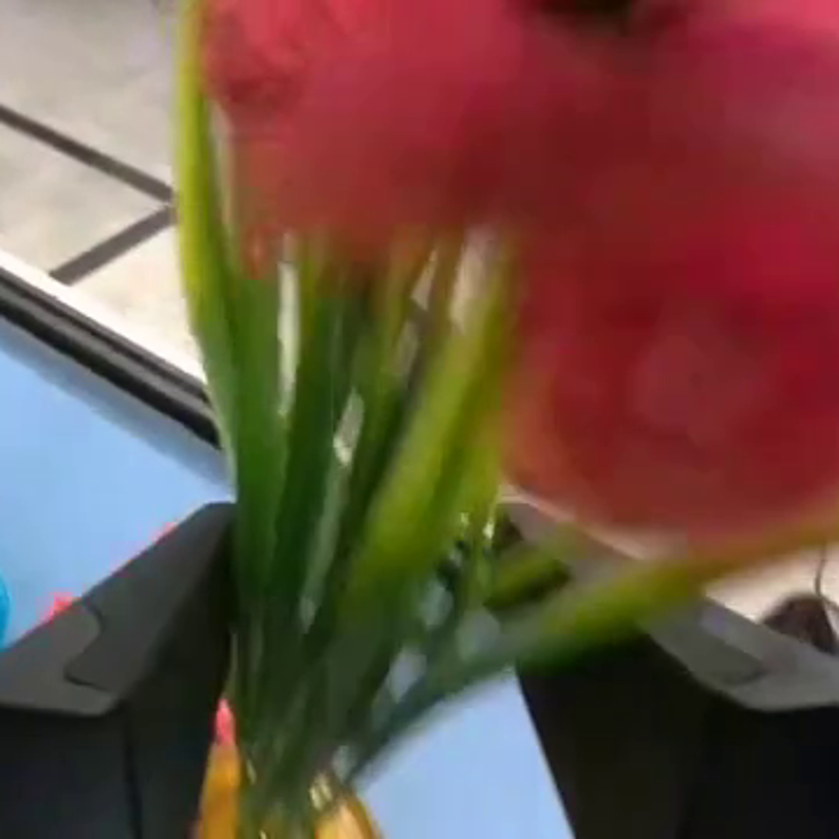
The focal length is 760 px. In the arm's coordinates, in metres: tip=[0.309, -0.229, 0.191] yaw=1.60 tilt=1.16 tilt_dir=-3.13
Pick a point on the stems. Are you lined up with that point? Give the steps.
Stems: at (350, 581)
Spot straight below the gripper: (382, 539)
Gap right in the image ≈ -0.006 m
Gap up in the image ≈ -0.017 m
Image right, in the arm's axes = (cos(yaw), sin(yaw)) = (cos(1.60), sin(1.60)) = (-0.029, 1.000)
Image up, in the arm's axes = (-sin(yaw), cos(yaw)) = (-1.000, -0.029)
Move = gap right · image right + gap up · image up = -0.006 · (-0.029, 1.000) + (-0.017) · (-1.000, -0.029) = (0.017, -0.006) m
Goal = tip + move = (0.309, -0.229) + (0.017, -0.006) = (0.326, -0.235) m
Length of the move = √(0.017² + (-0.006)²) = 0.018 m
Lined up (within 0.02 m)? 0.018 < 0.02, so yes
